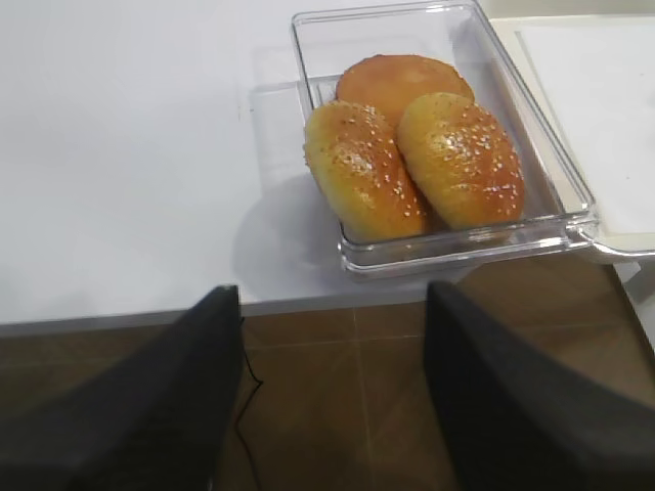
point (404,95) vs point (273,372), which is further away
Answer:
point (273,372)
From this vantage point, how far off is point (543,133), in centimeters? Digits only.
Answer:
34.4
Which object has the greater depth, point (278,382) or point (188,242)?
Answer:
point (278,382)
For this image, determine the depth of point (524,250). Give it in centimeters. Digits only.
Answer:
25.5
